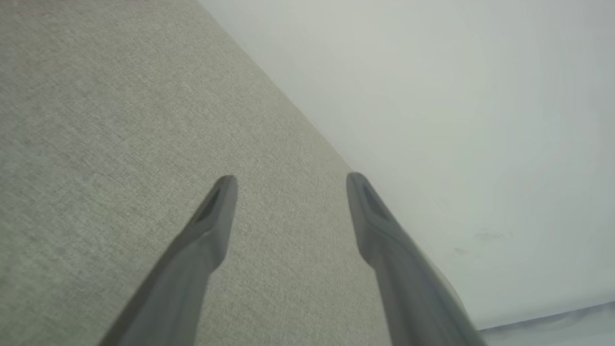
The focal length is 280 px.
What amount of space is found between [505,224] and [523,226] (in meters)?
0.050

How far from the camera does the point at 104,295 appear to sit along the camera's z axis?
0.474 feet

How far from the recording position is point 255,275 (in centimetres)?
21.9

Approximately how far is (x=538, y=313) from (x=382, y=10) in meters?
1.216

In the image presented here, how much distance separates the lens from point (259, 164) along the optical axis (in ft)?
0.931

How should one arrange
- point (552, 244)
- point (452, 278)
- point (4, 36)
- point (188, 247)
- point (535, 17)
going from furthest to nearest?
point (452, 278)
point (552, 244)
point (535, 17)
point (4, 36)
point (188, 247)

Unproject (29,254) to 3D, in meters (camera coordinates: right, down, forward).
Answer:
(-0.135, 0.040, 0.128)

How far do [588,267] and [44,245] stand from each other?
1.266 meters

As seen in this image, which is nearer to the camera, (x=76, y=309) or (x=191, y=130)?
(x=76, y=309)

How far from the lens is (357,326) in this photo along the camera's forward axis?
0.284m

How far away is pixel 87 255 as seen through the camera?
0.478 feet

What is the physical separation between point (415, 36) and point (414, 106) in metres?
0.147

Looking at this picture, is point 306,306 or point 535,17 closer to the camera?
point 306,306

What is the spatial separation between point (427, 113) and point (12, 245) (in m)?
0.662

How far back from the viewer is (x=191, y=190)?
0.687 ft

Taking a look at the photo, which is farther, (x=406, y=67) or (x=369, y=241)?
(x=406, y=67)

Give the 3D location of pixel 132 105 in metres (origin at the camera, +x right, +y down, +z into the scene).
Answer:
(-0.131, -0.051, 0.203)

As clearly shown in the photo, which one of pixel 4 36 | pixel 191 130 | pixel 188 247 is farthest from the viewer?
pixel 191 130

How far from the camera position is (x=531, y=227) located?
0.774 m

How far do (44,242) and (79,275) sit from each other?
2.4 centimetres

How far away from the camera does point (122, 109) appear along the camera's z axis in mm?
195

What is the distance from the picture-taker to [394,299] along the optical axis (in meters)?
0.066

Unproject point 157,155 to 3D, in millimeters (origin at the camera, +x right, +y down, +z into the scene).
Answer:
(-110, -13, 201)
